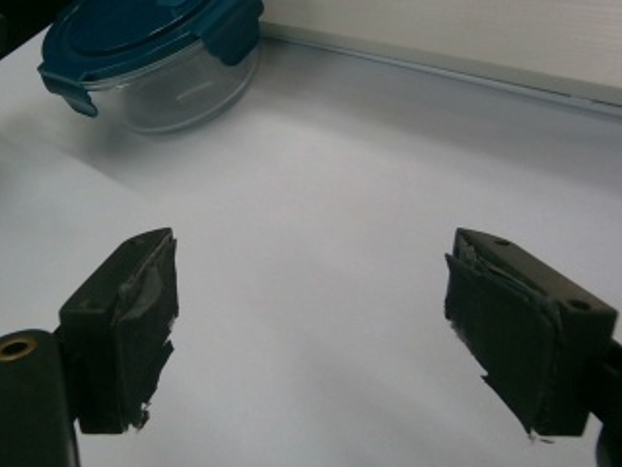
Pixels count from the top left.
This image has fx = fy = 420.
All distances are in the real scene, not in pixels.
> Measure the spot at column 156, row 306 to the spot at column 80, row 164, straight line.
In the real scene, the spot at column 156, row 306 and the spot at column 80, row 164 are separated by 0.260 metres, point to point.
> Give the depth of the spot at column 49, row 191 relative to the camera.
The distance between the lens and the spot at column 49, row 191 is 0.282 metres.
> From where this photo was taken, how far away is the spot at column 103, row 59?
The photo places the spot at column 103, row 59 at a depth of 0.231 metres.
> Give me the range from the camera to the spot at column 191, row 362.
The photo places the spot at column 191, row 362 at a depth of 0.189 metres.
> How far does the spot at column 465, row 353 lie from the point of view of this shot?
The distance from the camera to the spot at column 465, row 353 comes out to 0.169 metres.
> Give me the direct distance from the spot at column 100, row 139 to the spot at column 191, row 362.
The real-world distance between the spot at column 100, row 139 and the spot at column 191, row 362 is approximately 0.200 metres.
